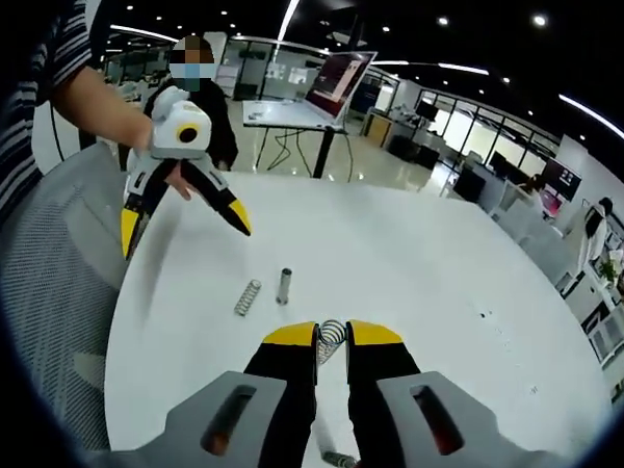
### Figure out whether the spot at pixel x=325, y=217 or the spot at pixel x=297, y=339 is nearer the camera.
the spot at pixel x=297, y=339

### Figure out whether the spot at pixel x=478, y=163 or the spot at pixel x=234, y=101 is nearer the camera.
the spot at pixel x=478, y=163

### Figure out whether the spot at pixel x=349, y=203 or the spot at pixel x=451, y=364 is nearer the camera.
the spot at pixel x=451, y=364

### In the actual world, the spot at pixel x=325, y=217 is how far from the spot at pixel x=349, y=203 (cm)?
11.3 cm

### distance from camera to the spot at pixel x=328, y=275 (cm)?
33.0 cm

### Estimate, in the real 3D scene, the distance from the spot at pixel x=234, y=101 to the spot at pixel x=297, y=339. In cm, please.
552.0 cm

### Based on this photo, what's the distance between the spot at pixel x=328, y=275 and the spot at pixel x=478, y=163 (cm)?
482.1 cm

